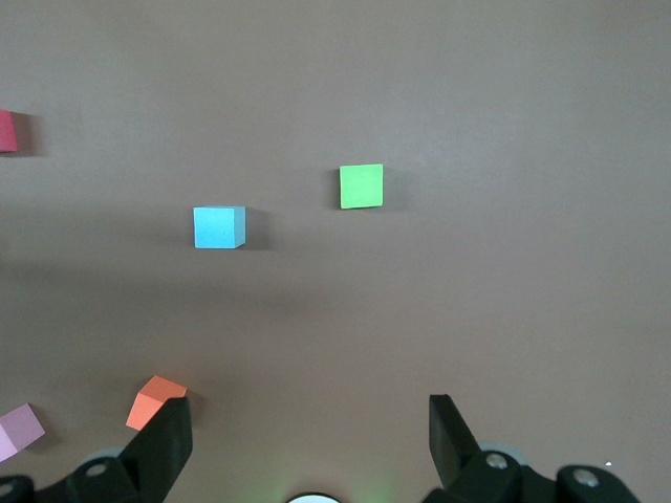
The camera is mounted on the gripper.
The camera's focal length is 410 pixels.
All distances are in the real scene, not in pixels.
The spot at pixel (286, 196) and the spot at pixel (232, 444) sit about 0.45 m from each other.
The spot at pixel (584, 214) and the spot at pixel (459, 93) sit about 0.27 m from each other.
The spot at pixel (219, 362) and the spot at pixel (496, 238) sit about 0.50 m from each other.
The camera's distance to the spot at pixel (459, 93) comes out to 0.60 m.
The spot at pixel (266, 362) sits 0.69 m from the camera.
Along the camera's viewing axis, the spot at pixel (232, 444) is 0.71 m out.
